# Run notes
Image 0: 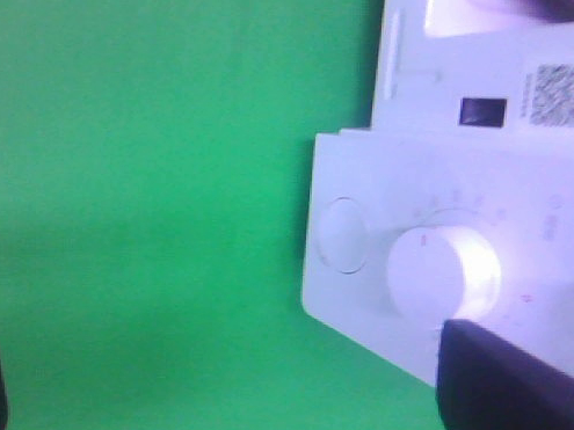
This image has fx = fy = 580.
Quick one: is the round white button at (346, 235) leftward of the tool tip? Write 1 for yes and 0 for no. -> 0
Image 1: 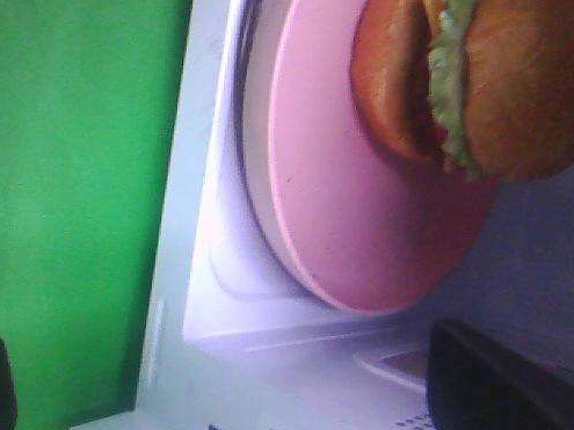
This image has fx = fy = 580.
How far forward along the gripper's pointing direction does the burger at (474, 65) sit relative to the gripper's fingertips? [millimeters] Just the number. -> 141
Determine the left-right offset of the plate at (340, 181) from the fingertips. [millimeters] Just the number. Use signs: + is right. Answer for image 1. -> 68
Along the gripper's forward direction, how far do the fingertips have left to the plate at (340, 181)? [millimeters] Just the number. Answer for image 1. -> 176
